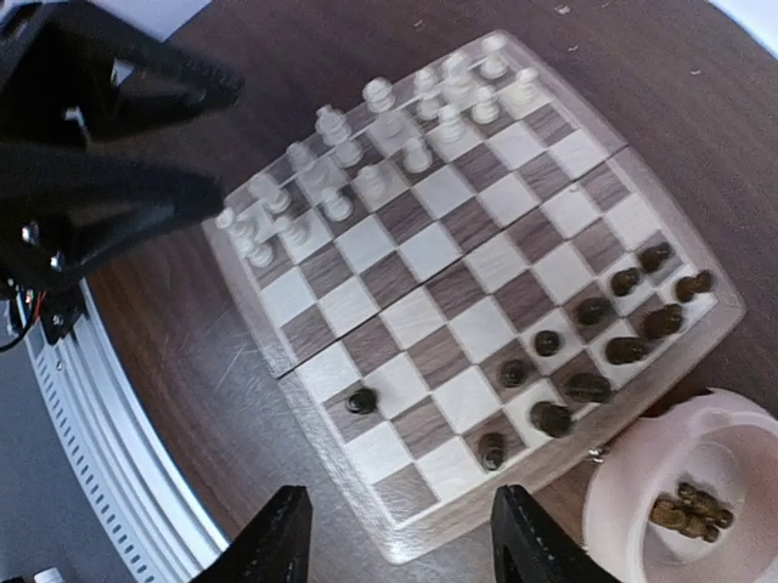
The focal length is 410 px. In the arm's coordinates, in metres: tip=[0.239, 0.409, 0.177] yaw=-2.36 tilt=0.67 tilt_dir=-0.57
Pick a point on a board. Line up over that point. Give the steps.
Board: pixel (404, 300)
Where the gripper would land: (445, 437)
Error right in the picture ≈ -0.022 m
Error up in the picture ≈ 0.083 m
Picture right, in the arm's axes = (cos(yaw), sin(yaw)) = (cos(-2.36), sin(-2.36)) = (-0.710, -0.704)
Picture up, in the arm's axes = (-sin(yaw), cos(yaw)) = (0.704, -0.710)
Move = error right × picture right + error up × picture up = -0.022 × (-0.710, -0.704) + 0.083 × (0.704, -0.710) = (0.074, -0.043) m
New position = tip + move = (0.239, 0.409) + (0.074, -0.043) = (0.313, 0.366) m
Length of the move = √(0.074² + (-0.043)²) = 0.086 m
Lined up to begin with (within 0.02 m)? 0.086 ≥ 0.02, so no
